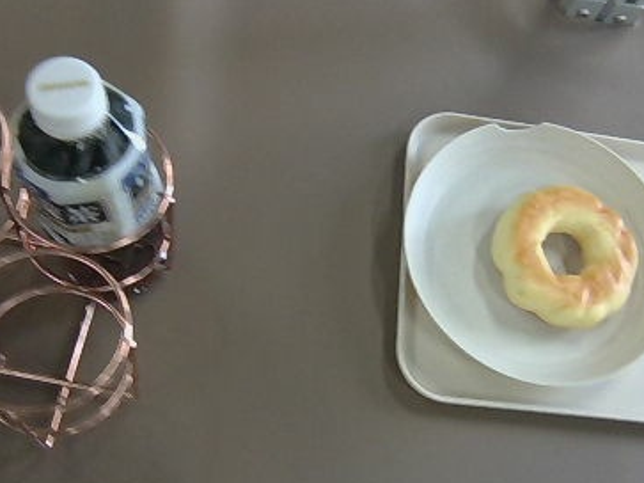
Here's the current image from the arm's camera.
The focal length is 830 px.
Question: Which direction, right or left, would you tug the bottle at (86, 169) to get it farther from the middle of the image?
Answer: left

Question: From which side should air be blown at the bottle at (86, 169) to move it away from the photo's middle, left or right?
Answer: right

